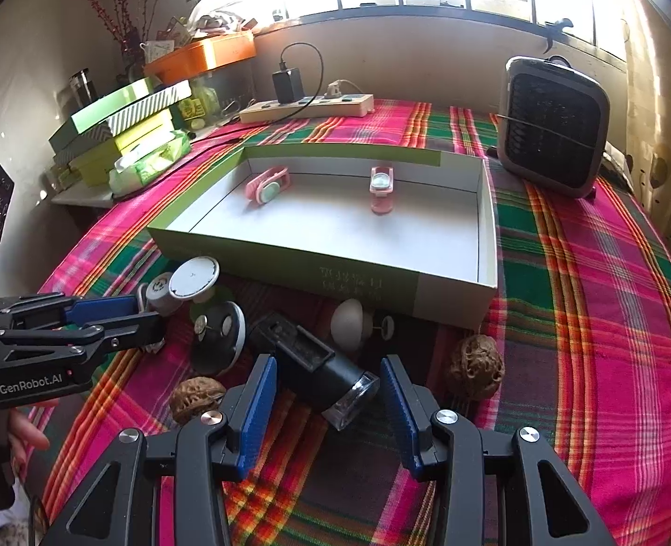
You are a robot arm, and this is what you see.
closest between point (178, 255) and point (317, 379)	point (317, 379)
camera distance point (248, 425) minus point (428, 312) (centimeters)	-7.4
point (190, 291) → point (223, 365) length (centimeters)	4.7
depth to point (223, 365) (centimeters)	12.7
